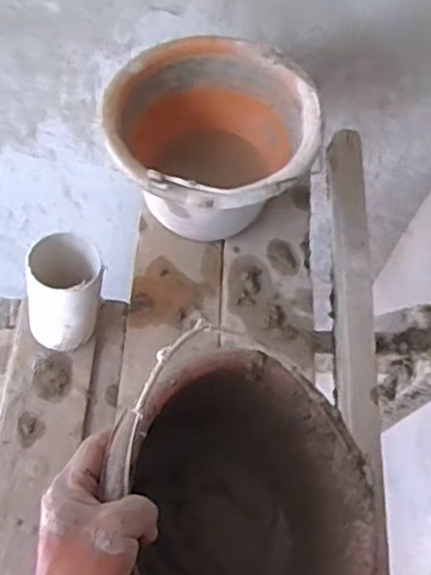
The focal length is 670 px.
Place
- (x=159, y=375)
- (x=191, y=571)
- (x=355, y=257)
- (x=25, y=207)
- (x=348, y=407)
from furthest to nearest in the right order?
1. (x=25, y=207)
2. (x=355, y=257)
3. (x=348, y=407)
4. (x=191, y=571)
5. (x=159, y=375)

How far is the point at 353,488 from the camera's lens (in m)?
0.571

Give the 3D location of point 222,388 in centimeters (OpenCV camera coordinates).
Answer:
(0.6, 9.0, 58.9)

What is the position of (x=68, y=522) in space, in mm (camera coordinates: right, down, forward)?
(-88, 141, 392)

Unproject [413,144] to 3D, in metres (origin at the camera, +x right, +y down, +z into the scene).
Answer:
(0.345, -0.251, 1.213)

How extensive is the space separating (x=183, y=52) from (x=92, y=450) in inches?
22.99

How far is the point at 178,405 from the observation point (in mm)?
574

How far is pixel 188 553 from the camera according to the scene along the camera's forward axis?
56.3cm

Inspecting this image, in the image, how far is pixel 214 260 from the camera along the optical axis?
0.897m

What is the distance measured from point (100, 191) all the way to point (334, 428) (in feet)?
2.931

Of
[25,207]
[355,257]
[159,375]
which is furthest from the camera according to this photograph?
[25,207]

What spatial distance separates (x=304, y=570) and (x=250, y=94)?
1.955 ft

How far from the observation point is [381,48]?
3.312 ft

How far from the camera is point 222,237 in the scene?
90.4cm

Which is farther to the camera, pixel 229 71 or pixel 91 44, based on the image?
pixel 91 44

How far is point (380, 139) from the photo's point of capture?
1195 mm

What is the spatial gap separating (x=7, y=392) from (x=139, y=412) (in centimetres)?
37.0

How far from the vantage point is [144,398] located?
1.501ft

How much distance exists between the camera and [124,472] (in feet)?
1.425

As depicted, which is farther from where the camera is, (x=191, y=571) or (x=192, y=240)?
(x=192, y=240)

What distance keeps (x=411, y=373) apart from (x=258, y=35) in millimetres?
526

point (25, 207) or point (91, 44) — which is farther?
point (25, 207)

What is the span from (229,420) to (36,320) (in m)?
0.280
